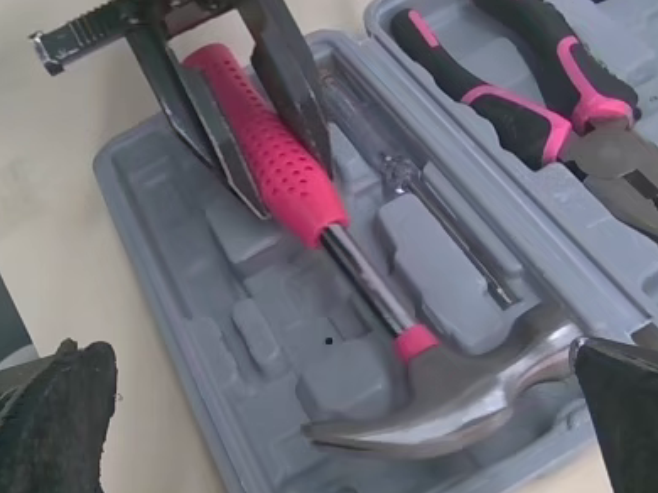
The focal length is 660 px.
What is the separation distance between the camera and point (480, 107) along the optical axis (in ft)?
0.845

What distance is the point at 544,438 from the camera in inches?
7.21

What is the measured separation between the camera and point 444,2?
0.301 m

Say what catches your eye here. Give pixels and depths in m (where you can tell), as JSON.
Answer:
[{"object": "clear-handled screwdriver", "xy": [400, 173]}, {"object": "hammer", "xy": [343, 247], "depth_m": 0.214}]

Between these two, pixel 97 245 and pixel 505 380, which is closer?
pixel 505 380

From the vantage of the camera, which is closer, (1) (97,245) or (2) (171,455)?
(2) (171,455)

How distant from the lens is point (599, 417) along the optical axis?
94 millimetres

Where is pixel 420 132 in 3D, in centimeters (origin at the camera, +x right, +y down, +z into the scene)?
(3.3, -4.1, 24.8)

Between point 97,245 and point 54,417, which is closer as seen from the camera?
point 54,417

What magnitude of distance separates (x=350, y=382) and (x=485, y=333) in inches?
1.74

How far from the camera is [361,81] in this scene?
273mm

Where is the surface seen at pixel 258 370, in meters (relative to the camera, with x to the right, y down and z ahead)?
(-0.023, 0.041, 0.217)

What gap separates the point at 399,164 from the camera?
0.251m

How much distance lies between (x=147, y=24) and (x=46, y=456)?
0.175m

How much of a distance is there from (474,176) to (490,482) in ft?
0.342

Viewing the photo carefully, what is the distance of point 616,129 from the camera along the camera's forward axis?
0.788ft

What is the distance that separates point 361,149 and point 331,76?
42mm

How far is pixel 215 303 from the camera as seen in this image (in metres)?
0.235
